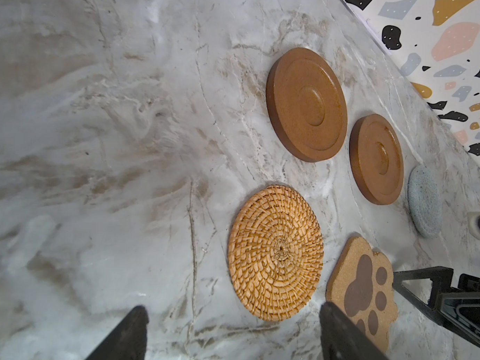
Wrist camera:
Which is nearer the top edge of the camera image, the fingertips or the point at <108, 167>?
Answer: The point at <108, 167>
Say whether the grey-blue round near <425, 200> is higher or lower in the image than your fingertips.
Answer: Higher
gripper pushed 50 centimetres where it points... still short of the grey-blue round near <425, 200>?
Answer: No
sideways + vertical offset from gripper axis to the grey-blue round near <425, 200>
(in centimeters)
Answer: Right: 29.7 centimetres, down: 9.8 centimetres
